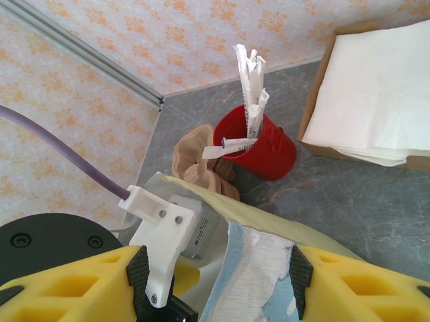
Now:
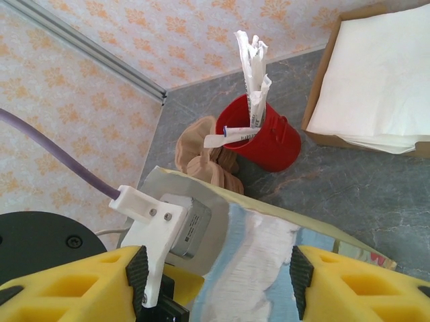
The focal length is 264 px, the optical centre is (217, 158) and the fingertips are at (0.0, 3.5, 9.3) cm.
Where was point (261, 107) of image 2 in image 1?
[258, 120]
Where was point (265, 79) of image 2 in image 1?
[262, 93]
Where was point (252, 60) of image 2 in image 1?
[250, 74]
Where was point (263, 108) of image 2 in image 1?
[260, 120]
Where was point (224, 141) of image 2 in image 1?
[222, 152]
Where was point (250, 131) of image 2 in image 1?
[247, 141]
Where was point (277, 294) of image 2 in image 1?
[273, 310]
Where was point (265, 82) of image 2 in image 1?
[263, 96]
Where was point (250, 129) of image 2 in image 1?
[248, 140]
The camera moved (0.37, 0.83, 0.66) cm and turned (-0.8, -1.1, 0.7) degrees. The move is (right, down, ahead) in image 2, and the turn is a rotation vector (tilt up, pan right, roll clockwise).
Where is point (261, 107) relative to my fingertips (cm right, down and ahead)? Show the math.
Match in image 1: (258, 120)
Lens distortion: small
Without the rotation = (258, 120) rotated by (0.8, 1.1, -0.7) degrees = (263, 116)
Parallax in y = 116 - 107 = 9 px, too small to triangulate
Depth ≈ 32.7 cm
Right of the camera = (x - centre x) * depth / focal length = (261 - 217) * 32.7 / 264 = 5.5 cm
Down from the camera = (y - centre y) * depth / focal length = (107 - 158) * 32.7 / 264 = -6.3 cm
Offset = (right, down, depth) - fingertips = (5.5, -6.3, 32.7) - (0.0, 3.5, 9.3) = (5.5, -9.8, 23.4) cm
Between the fingers? no
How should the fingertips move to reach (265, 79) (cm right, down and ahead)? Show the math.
Match in image 1: (262, 93)
Lens distortion: small
Without the rotation = (262, 93) rotated by (0.8, 1.1, -0.7) degrees = (267, 88)
Parallax in y = 88 - 79 = 9 px, too small to triangulate
Depth ≈ 28.6 cm
Right of the camera = (x - centre x) * depth / focal length = (265 - 217) * 28.6 / 264 = 5.2 cm
Down from the camera = (y - centre y) * depth / focal length = (79 - 158) * 28.6 / 264 = -8.6 cm
Offset = (right, down, depth) - fingertips = (5.2, -8.6, 28.6) - (0.0, 3.5, 9.3) = (5.2, -12.1, 19.3) cm
Between the fingers? no
